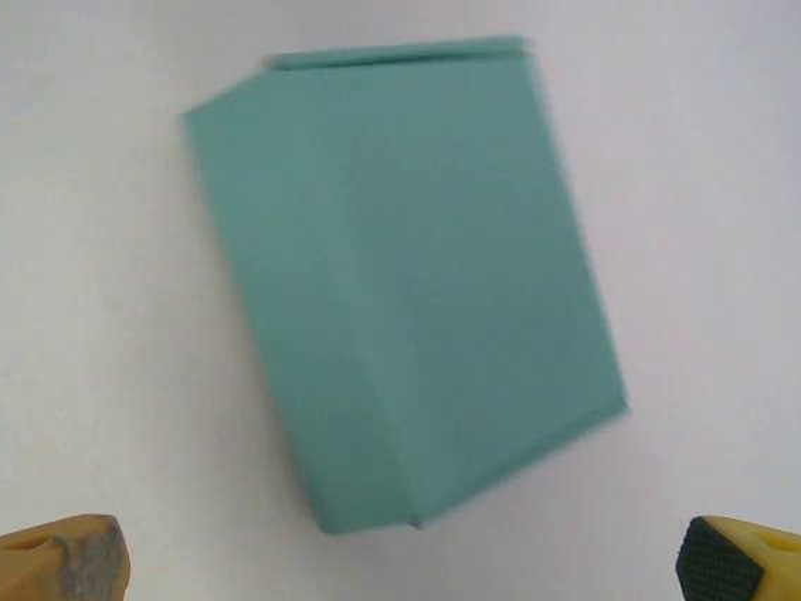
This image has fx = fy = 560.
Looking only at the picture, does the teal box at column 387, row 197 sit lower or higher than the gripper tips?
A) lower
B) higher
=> B)
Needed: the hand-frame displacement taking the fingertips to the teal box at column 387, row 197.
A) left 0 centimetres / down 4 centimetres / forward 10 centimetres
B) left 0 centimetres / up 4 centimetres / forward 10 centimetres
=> B)
